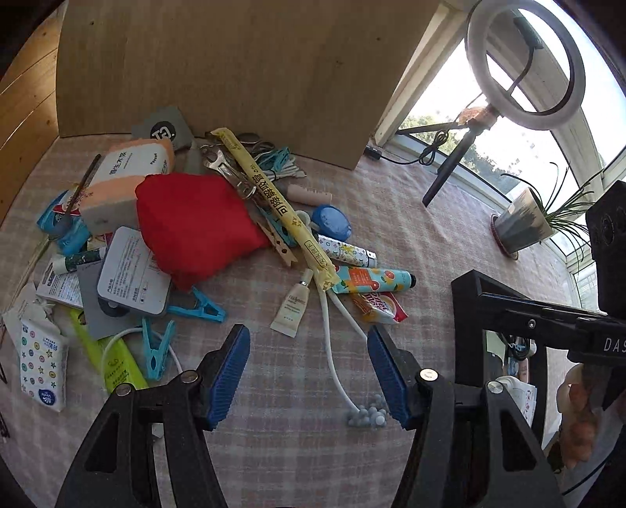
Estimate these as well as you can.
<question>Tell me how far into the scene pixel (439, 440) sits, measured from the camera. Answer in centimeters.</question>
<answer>4.5 cm</answer>
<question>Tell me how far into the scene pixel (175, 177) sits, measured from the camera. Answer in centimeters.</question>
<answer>16.6 cm</answer>
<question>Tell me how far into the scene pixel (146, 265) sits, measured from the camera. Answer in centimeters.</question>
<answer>16.9 cm</answer>
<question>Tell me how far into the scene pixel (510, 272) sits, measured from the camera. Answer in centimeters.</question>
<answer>42.6 cm</answer>
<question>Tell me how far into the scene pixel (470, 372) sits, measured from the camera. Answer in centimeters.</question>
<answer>23.6 cm</answer>
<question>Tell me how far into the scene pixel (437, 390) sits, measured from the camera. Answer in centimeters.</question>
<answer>6.4 cm</answer>
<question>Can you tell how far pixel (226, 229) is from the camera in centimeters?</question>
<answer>18.7 cm</answer>
